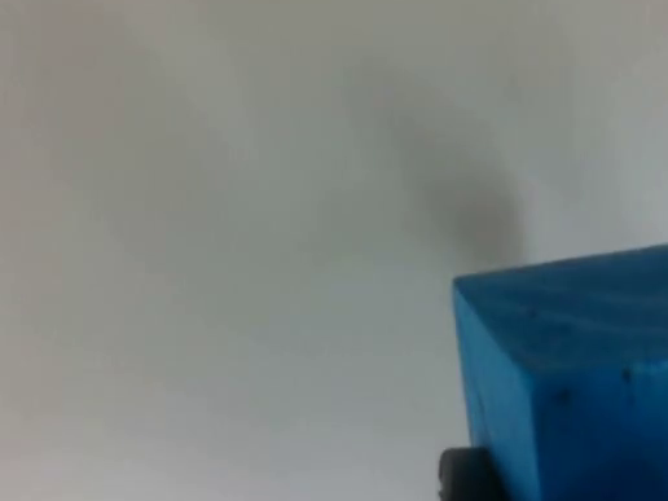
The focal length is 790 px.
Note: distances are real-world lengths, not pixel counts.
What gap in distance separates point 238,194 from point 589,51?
88 mm

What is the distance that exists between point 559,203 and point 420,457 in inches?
2.83

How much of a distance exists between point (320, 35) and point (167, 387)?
8.9cm

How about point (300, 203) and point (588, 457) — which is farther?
point (300, 203)

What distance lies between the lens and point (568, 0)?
0.603 ft

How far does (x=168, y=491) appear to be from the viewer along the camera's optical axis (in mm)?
194

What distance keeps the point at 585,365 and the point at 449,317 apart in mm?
113

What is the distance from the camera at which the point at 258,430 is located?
194 mm

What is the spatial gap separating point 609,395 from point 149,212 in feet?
0.420

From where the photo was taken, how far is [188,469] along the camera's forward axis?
0.635 feet

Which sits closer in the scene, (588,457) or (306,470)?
(588,457)

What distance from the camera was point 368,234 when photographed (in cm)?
18.9

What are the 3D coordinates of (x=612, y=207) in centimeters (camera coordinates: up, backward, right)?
(1.0, -19.3, 6.8)

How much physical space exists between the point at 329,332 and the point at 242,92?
59 millimetres

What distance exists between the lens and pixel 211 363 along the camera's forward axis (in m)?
0.190

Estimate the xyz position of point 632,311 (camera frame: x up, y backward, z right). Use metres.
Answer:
(-0.007, -0.094, 0.035)

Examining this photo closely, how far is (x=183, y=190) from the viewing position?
0.184 m

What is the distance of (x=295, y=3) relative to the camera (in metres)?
0.179

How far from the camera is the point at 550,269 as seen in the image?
0.117 m

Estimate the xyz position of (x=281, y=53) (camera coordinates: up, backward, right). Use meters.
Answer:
(0.044, -0.181, -0.012)
